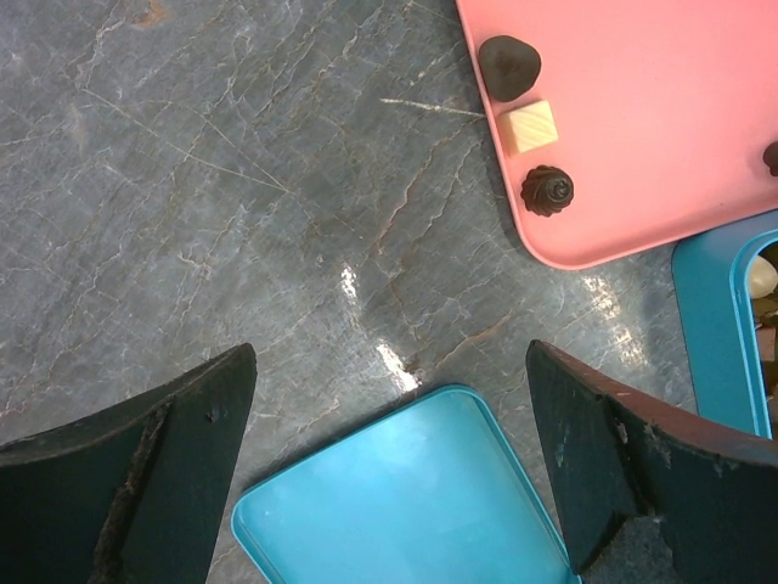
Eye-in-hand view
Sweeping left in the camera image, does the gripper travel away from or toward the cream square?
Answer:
away from
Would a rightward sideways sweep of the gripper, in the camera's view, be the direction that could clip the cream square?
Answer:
yes
